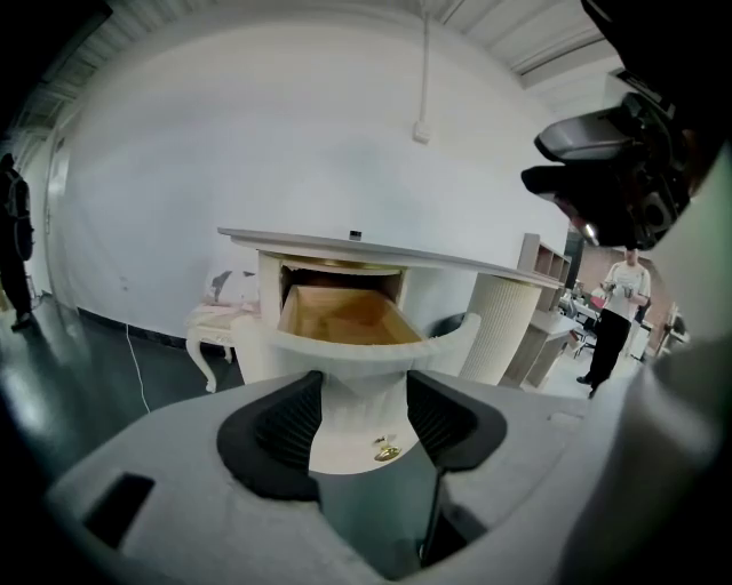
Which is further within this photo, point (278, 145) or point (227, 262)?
point (227, 262)

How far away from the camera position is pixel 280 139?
568 millimetres

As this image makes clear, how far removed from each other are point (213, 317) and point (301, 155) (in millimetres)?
751

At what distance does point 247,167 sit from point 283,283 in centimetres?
66.5

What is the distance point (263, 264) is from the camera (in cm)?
34.0

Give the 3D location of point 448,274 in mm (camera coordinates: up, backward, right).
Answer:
(87, -954, 488)

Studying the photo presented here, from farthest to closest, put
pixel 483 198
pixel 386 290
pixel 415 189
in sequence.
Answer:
1. pixel 483 198
2. pixel 415 189
3. pixel 386 290

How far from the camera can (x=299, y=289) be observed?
0.360 meters

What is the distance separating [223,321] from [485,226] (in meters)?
1.422

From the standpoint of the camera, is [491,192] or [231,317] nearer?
[231,317]

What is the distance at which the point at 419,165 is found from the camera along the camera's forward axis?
0.729 meters

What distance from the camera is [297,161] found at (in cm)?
61.9

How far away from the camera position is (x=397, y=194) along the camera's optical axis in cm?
75.5

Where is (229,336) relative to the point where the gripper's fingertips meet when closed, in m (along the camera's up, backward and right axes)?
(-0.119, -0.415, -0.507)

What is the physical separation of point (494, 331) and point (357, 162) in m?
0.938

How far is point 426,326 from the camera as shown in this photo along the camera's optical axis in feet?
3.397

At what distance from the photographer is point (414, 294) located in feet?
3.089

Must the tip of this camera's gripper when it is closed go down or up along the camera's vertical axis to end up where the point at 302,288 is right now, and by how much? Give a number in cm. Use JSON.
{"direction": "up", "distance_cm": 5.6}

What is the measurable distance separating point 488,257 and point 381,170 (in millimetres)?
859

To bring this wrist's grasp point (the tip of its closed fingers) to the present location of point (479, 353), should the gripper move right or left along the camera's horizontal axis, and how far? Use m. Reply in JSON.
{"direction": "right", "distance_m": 0.494}

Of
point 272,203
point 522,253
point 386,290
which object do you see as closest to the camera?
point 386,290

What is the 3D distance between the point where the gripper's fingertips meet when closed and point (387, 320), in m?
0.251

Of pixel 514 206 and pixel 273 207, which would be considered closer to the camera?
pixel 273 207

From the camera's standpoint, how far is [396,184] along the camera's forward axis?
0.739 m

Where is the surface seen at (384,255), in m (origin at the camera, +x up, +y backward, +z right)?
(0.043, -0.215, 0.024)

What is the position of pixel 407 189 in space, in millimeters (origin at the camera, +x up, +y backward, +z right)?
(489, -756, 203)

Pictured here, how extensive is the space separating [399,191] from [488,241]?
67.9 cm
